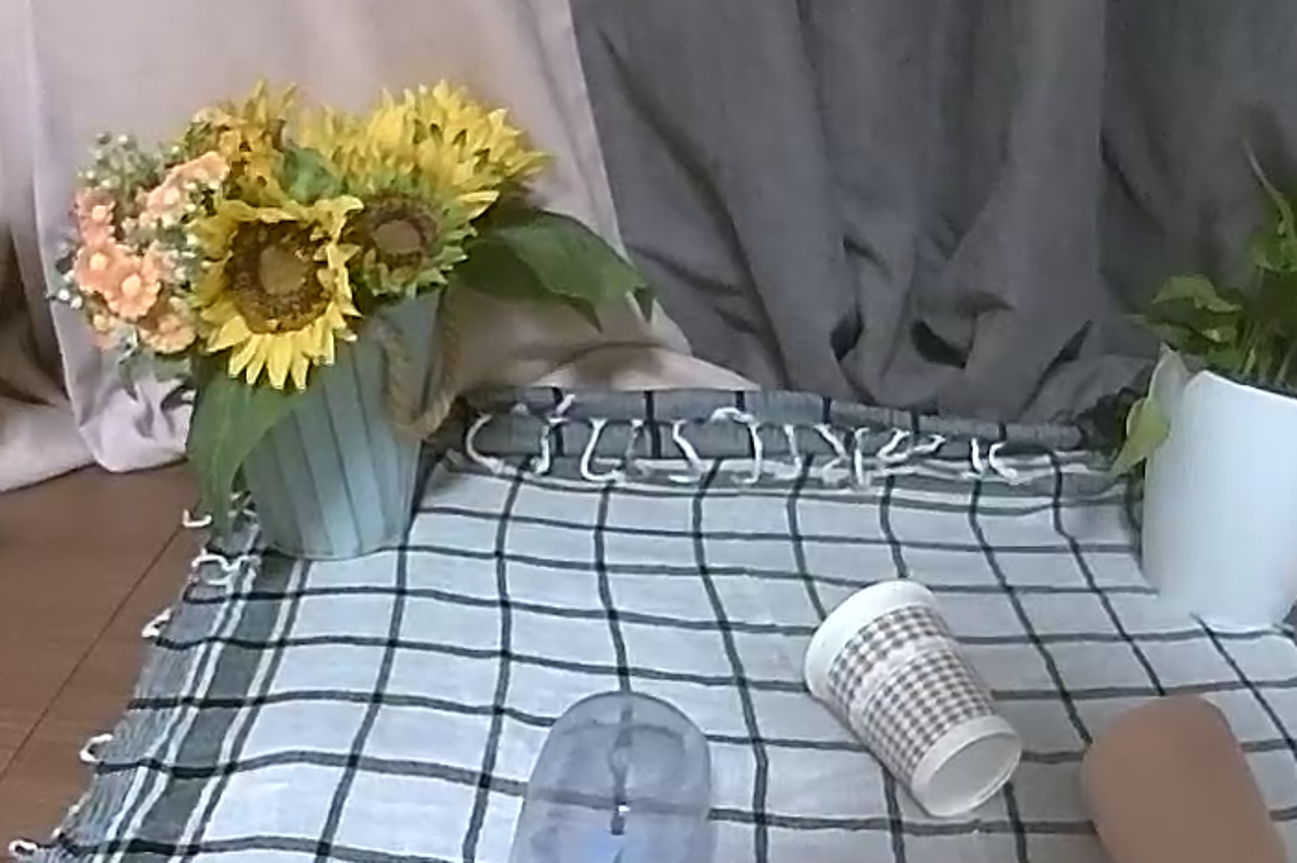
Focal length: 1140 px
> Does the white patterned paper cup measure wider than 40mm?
Yep.
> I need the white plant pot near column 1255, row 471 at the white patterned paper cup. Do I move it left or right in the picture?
Left.
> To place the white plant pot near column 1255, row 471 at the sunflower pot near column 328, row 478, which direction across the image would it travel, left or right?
Left.
